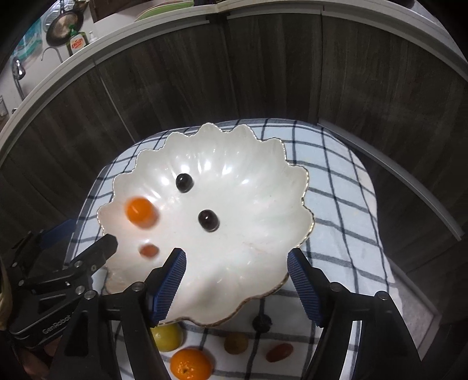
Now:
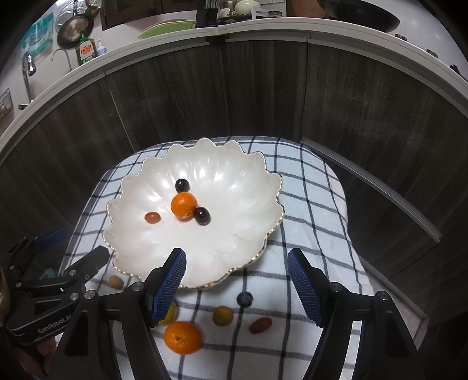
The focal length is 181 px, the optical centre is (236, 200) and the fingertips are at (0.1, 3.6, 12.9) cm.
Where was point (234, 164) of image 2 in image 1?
[245, 153]
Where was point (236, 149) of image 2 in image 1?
[247, 135]
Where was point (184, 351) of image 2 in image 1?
out of view
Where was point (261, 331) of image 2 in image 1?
[280, 358]
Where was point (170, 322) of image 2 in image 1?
[176, 349]
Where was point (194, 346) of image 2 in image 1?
[203, 377]
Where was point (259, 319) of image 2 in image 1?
[278, 345]
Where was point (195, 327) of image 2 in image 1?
[204, 355]
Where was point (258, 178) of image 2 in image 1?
[276, 171]
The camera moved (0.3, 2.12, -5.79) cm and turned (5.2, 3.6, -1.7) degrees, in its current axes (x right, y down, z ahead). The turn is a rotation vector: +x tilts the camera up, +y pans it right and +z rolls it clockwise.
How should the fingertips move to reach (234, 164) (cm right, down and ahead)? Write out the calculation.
In image 1: (245, 153)
Lens distortion: small
Without the rotation = (245, 153) rotated by (-5.2, -3.6, 1.7) degrees = (235, 170)
Disparity in y = 170 - 164 = 6 px, too small to triangulate
Depth by eye ≈ 32.7 cm
Right of the camera ≈ -0.5 cm
Down from the camera ≈ -6.7 cm
From the fingertips = (right, down, depth) - fingertips = (-0.5, -6.7, 32.7) - (0.1, 3.6, 12.9) = (-0.6, -10.3, 19.8) cm
Between the fingers? no
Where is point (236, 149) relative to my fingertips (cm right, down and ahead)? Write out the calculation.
In image 1: (247, 135)
Lens distortion: small
Without the rotation = (247, 135) rotated by (-5.2, -3.6, 1.7) degrees = (237, 153)
Disparity in y = 153 - 149 = 4 px, too small to triangulate
Depth by eye ≈ 32.2 cm
Right of the camera ≈ -0.1 cm
Down from the camera ≈ -9.4 cm
From the fingertips = (right, down, depth) - fingertips = (-0.1, -9.4, 32.2) - (0.1, 3.6, 12.9) = (-0.2, -13.0, 19.3) cm
Between the fingers? no
